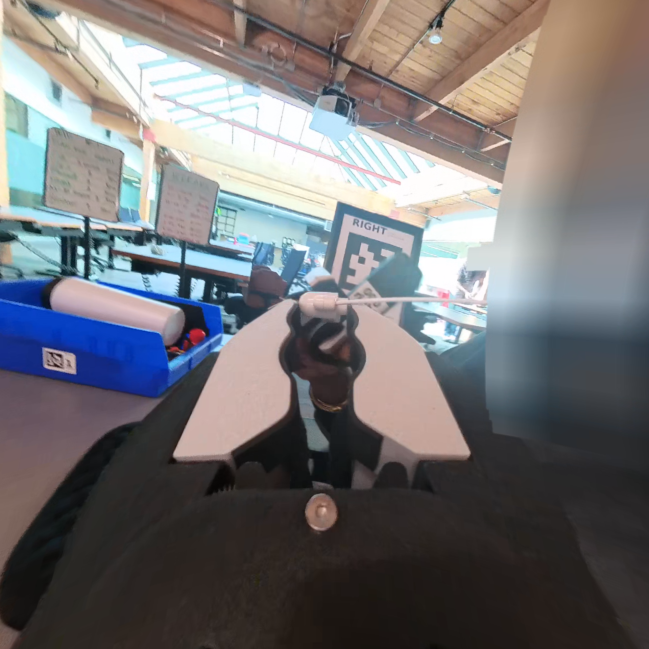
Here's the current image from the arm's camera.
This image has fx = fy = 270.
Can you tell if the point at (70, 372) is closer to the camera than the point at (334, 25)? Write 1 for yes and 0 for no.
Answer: 1
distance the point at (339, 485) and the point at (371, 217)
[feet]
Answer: 2.0 ft.
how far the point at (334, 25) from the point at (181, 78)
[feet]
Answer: 10.3 ft.
